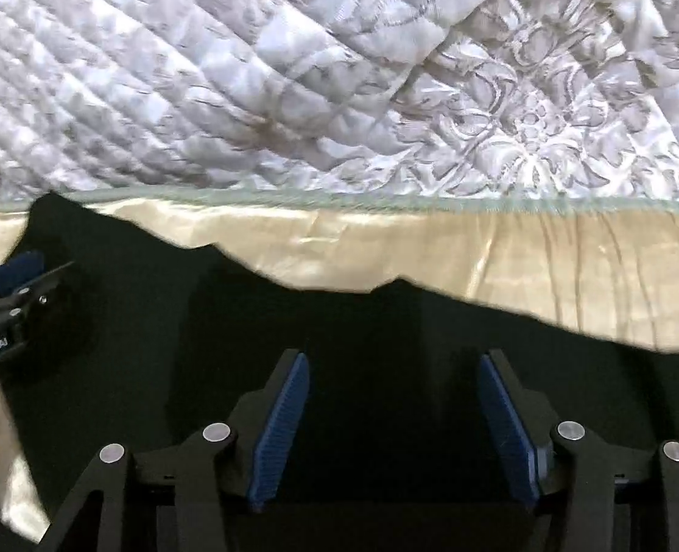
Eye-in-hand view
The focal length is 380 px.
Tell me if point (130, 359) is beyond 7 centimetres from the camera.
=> yes
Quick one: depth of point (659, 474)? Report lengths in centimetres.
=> 4.7
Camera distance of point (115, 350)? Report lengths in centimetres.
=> 17.9
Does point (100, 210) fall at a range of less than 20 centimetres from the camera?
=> no
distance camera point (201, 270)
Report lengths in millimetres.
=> 194
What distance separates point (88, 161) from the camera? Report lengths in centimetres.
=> 27.7
